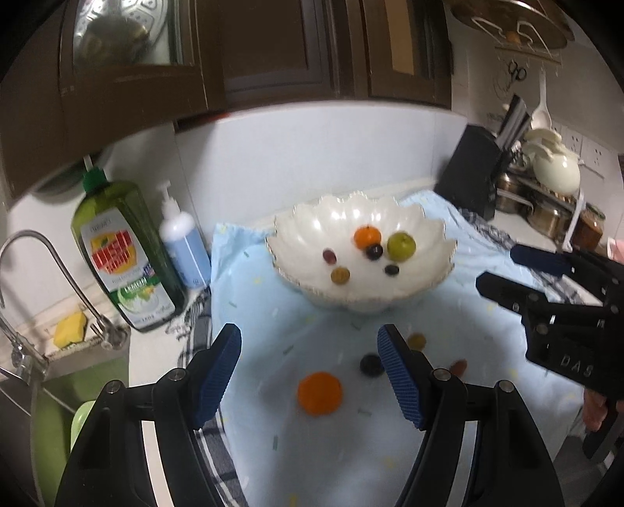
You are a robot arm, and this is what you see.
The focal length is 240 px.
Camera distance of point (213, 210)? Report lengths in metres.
0.379 metres from the camera.
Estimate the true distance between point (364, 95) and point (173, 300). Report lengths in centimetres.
Looks like 55.9 centimetres.
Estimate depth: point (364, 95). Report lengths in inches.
Estimated at 17.1 inches.
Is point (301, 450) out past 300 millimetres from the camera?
No.
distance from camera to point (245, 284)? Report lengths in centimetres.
Approximately 37.1 centimetres.
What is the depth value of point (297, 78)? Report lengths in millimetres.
Estimated at 428 millimetres.
